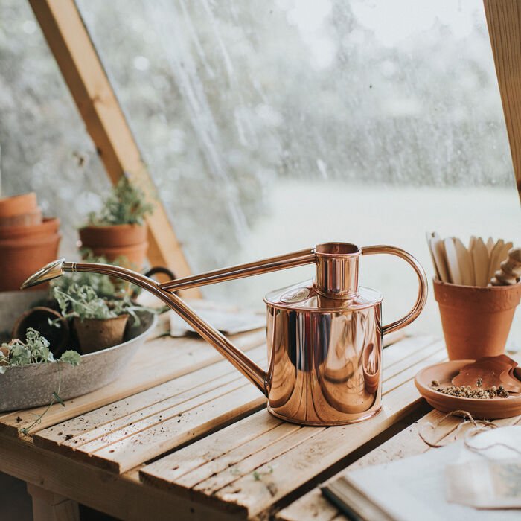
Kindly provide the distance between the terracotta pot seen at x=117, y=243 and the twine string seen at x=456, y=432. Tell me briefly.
Roughly 656 mm.

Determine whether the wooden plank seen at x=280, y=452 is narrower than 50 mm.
no

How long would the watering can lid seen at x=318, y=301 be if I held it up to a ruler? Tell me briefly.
It measures roughly 110 mm.

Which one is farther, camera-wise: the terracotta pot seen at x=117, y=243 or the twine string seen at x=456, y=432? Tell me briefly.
I think the terracotta pot.

